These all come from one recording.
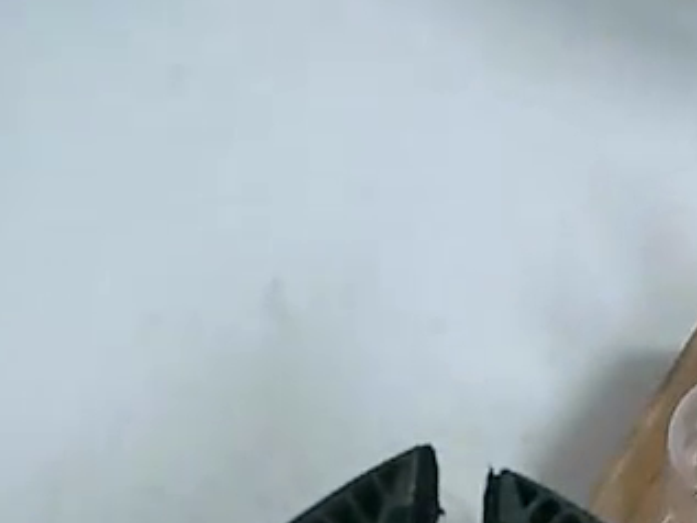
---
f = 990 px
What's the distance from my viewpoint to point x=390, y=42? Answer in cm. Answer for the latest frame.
46.1

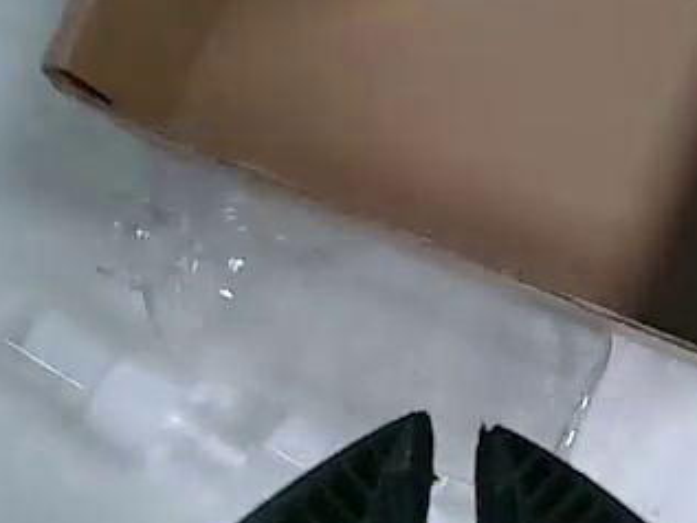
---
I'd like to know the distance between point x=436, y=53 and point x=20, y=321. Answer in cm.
12.1

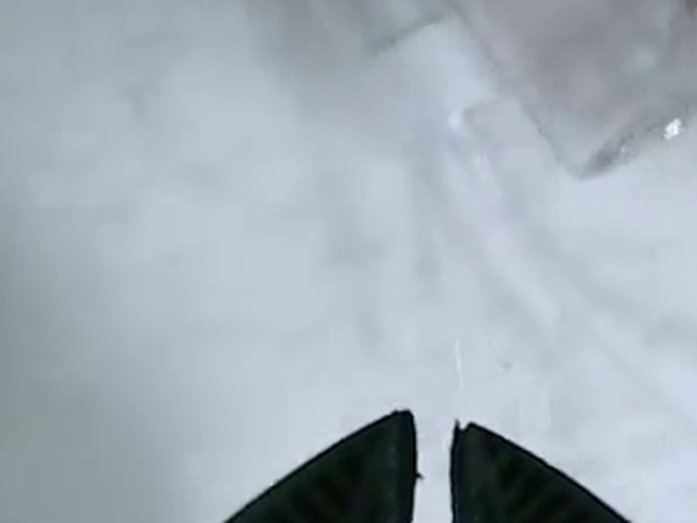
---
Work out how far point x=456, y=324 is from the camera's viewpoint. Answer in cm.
23.3

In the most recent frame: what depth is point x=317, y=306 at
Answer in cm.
23.0

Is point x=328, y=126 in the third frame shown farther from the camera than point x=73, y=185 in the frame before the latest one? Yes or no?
no

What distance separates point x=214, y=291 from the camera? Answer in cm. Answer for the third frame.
22.8

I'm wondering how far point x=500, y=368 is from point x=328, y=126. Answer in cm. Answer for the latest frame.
6.9

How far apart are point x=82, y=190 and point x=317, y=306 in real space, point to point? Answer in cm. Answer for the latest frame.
5.5

